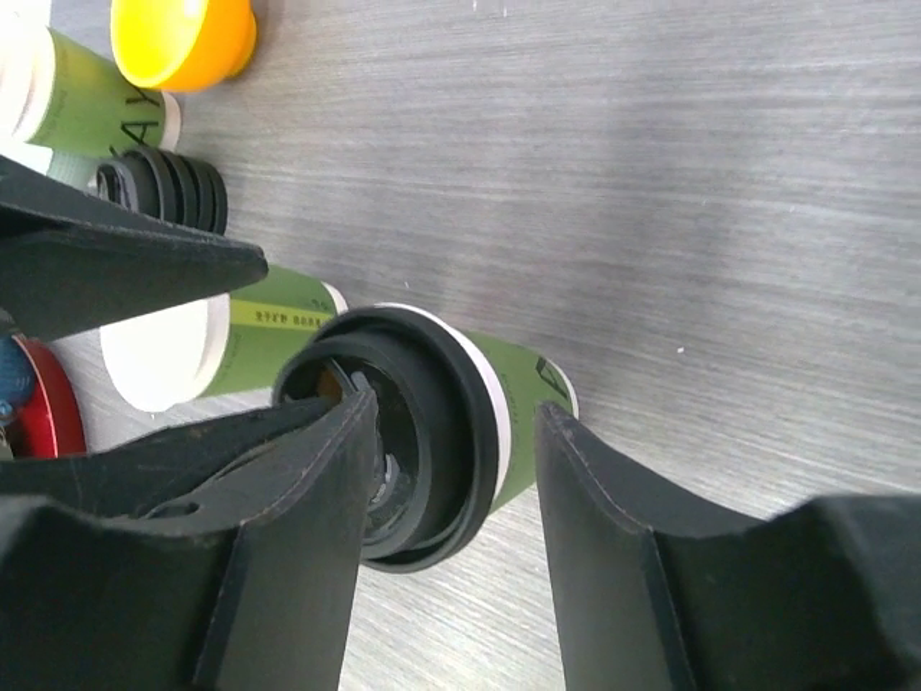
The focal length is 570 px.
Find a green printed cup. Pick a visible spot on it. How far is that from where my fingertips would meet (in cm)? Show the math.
Where the fingertips would meet: pixel (452, 413), depth ≈ 14.9 cm
Green printed cup: pixel (68, 101), depth ≈ 37.3 cm
Ahead = object depth - fingertip depth = 37.3 - 14.9 = 22.4 cm
Right of the fingertips ≈ -26.1 cm
Down from the fingertips ≈ -18.1 cm
Straight-line distance = √(ahead² + right² + down²) = √(22.4² + (-26.1)² + (-18.1)²) = 38.9 cm
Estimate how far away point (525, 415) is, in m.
0.192
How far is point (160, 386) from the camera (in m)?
0.265
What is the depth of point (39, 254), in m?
0.124
